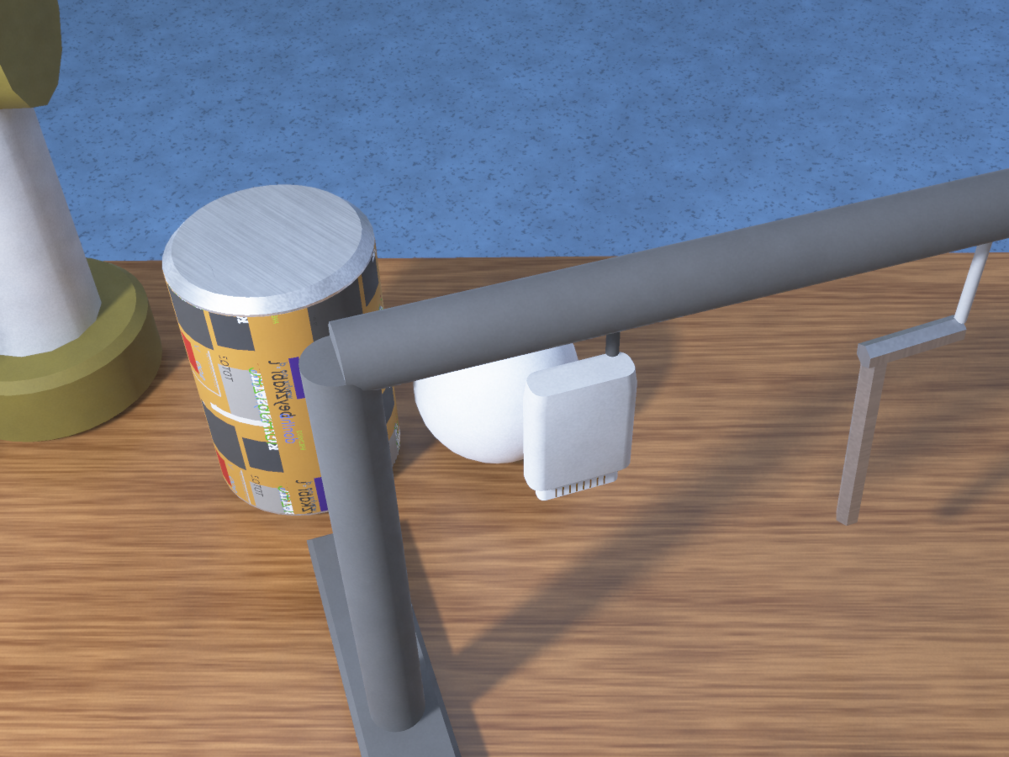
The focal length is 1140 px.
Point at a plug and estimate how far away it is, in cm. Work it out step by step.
Position in the image: (578, 424)
Endpoints: (523, 427), (632, 425)
Span in pixels = sqrt((632 - 523)**2 + (427 - 425)**2) = 109 px
Actual span ~ 3.0 cm
Distance = focal length * actual span / span in pixels = 1140 * 3.0 / 109 = 31.4 cm
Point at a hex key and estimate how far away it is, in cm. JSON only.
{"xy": [870, 396], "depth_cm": 33.7}
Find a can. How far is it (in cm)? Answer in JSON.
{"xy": [259, 325], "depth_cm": 37.6}
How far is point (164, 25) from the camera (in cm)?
225.8
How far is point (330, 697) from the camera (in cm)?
38.8
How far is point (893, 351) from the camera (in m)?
0.327
